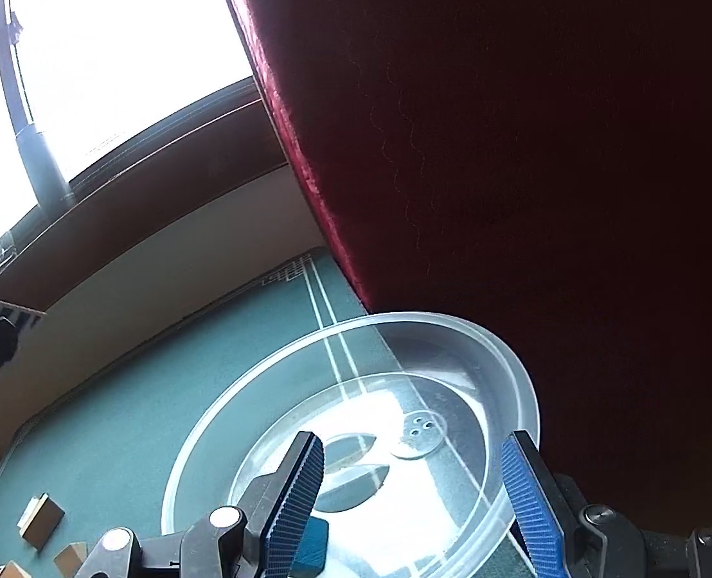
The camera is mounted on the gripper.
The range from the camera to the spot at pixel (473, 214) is 14 in.
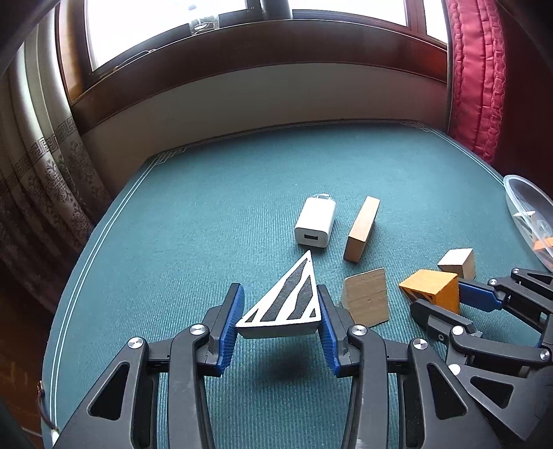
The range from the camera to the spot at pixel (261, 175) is 11 in.
